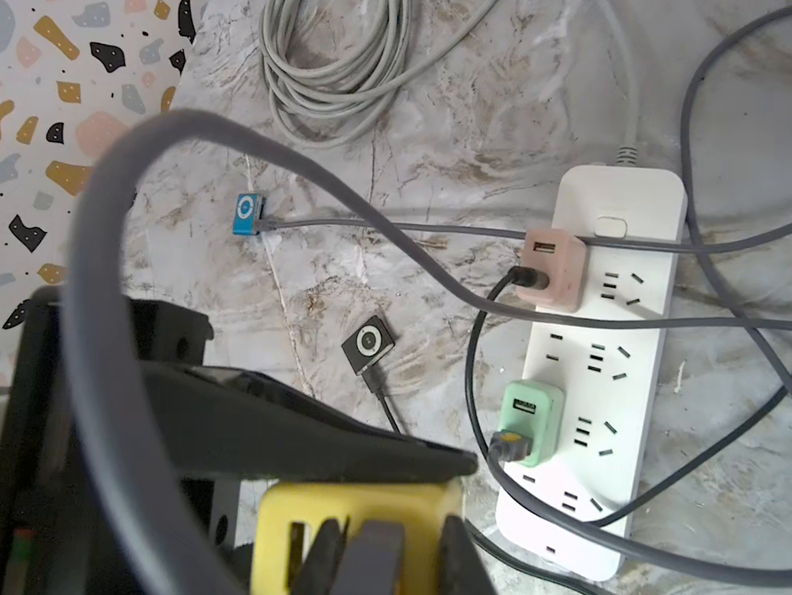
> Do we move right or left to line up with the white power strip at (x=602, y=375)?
Right
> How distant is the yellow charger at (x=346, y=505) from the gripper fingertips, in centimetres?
Around 1.2 cm
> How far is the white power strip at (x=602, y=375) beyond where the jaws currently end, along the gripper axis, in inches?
Around 6.8 in
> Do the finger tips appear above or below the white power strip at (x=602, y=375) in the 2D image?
Below
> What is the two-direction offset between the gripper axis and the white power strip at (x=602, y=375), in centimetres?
12.5 cm right / 9.8 cm down
